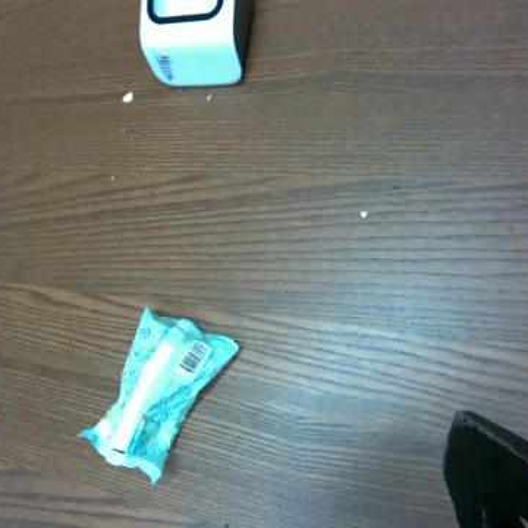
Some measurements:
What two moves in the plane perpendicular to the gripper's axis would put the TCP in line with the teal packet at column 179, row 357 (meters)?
Left 0.03 m, down 0.15 m.
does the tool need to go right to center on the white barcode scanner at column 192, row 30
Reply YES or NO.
NO.
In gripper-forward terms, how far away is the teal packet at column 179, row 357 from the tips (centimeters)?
About 23 cm.
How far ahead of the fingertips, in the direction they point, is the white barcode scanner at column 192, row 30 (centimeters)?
About 38 cm.
